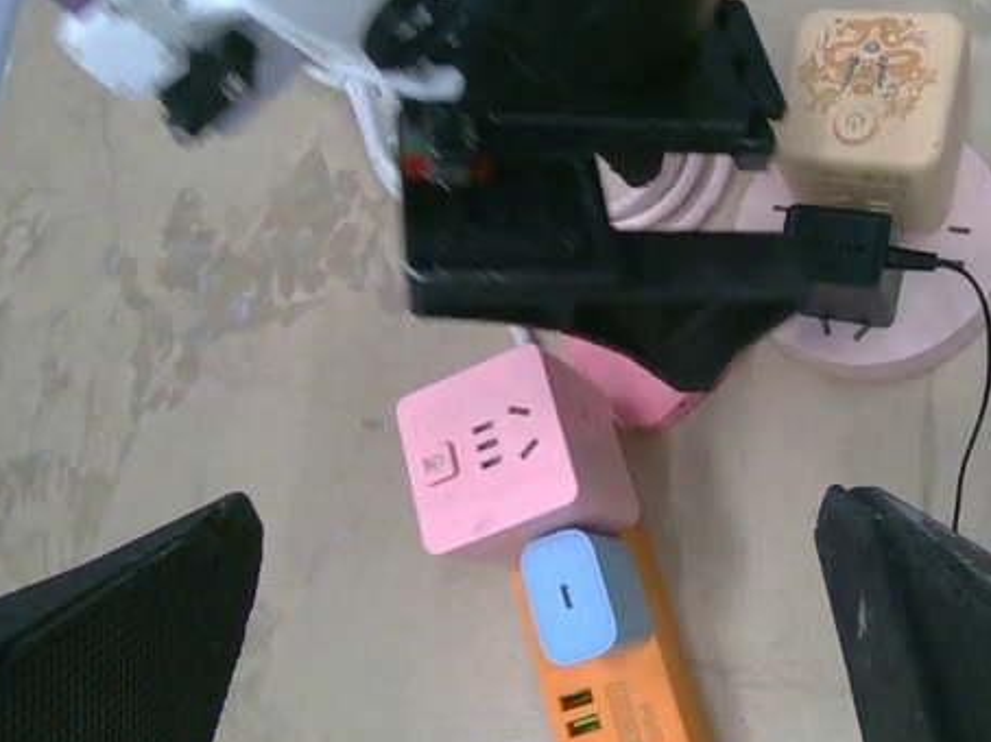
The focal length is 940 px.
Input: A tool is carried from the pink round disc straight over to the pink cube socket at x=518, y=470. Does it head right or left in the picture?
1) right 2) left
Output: 2)
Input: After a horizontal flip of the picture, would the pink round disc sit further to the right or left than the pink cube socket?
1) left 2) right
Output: 1)
